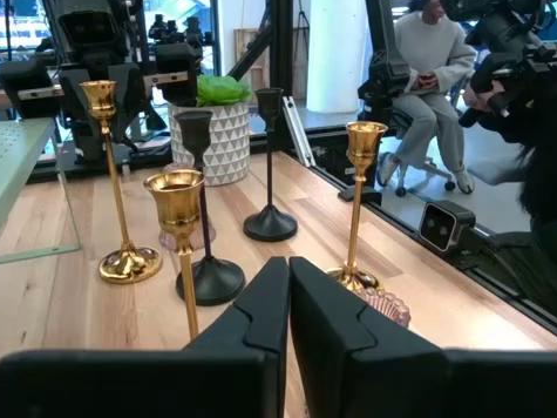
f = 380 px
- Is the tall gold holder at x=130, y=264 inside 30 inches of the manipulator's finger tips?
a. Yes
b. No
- a
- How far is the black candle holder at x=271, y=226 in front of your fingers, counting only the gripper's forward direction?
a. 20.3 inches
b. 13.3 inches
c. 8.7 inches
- b
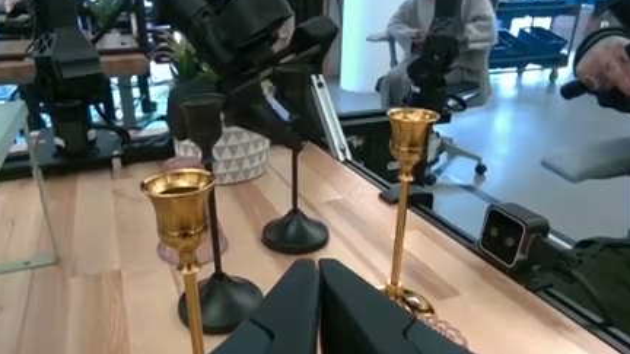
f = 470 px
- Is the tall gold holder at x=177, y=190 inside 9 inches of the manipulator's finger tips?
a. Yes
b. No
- a
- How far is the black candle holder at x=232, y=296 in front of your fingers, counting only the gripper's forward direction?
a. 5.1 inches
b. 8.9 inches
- b
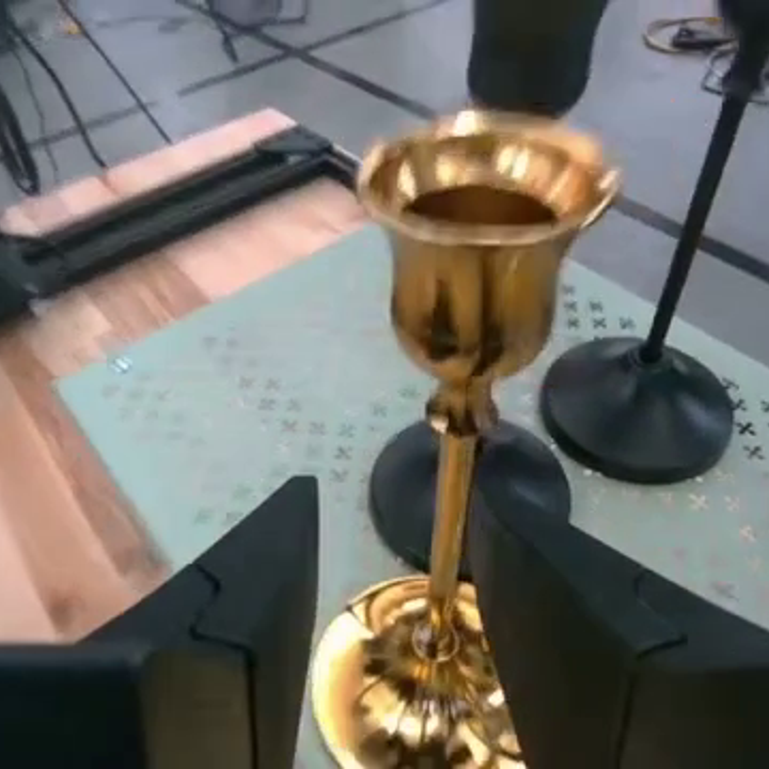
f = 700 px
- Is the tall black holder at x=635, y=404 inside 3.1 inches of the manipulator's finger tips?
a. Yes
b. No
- b
